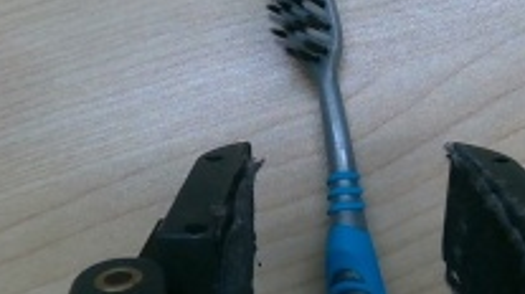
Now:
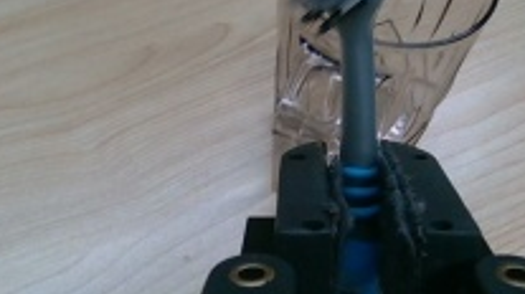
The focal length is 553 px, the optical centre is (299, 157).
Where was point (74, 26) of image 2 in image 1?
out of view
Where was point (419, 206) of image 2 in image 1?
on the gripper
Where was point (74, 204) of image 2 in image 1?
out of view
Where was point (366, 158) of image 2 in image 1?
moved
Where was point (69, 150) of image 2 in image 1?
out of view
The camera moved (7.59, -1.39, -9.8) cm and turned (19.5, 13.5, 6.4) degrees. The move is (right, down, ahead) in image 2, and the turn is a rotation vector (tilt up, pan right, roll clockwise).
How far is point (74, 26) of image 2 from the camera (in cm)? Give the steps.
Match in image 1: out of view, so can't triangulate
Depth by eye ≈ 29.0 cm
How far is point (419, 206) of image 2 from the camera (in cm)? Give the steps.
Match in image 1: it moves with the camera, so can't triangulate
Depth by eye ≈ 8.3 cm
